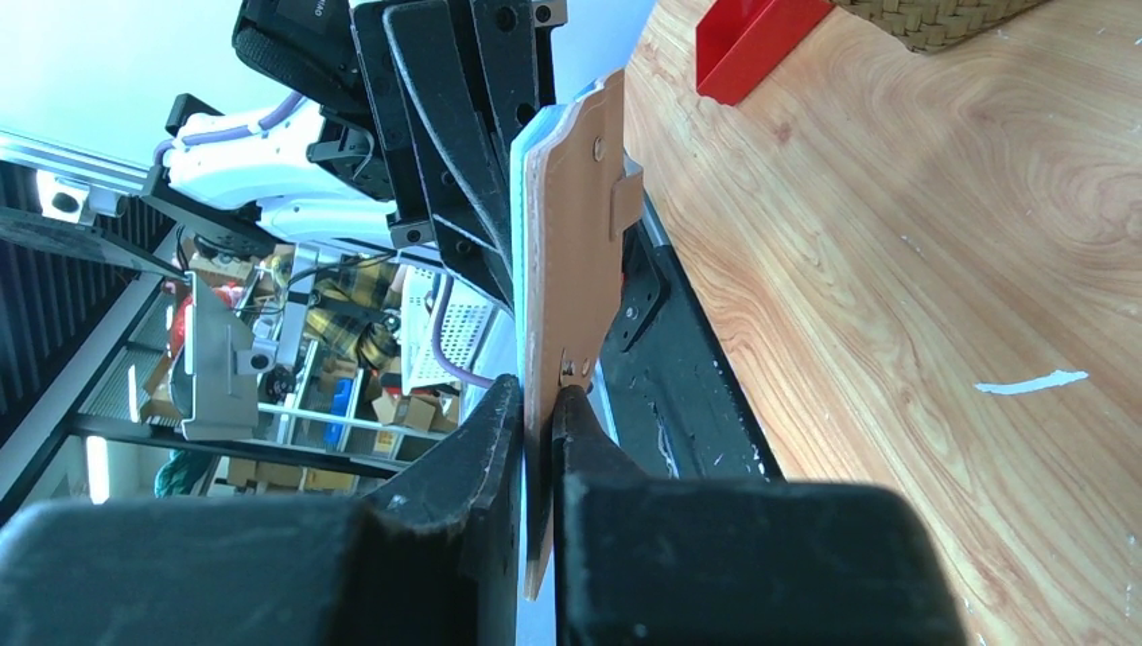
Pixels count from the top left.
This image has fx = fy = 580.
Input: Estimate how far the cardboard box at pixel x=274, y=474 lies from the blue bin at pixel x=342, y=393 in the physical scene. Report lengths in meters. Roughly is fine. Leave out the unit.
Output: 0.73
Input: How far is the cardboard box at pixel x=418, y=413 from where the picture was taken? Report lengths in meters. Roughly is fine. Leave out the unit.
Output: 4.32
